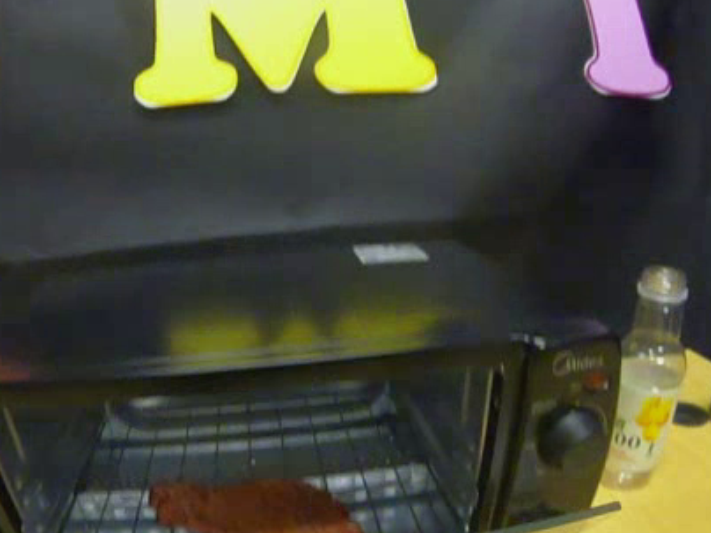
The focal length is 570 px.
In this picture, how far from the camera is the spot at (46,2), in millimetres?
489 millimetres from the camera.
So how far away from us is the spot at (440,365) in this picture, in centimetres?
Its depth is about 23.1 centimetres.
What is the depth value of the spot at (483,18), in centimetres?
Its depth is about 60.1 centimetres.
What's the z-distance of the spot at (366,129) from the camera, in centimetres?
It's about 60.5 centimetres away.
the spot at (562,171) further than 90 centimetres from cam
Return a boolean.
False
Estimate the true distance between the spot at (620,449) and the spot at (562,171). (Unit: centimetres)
Around 41.3 centimetres.
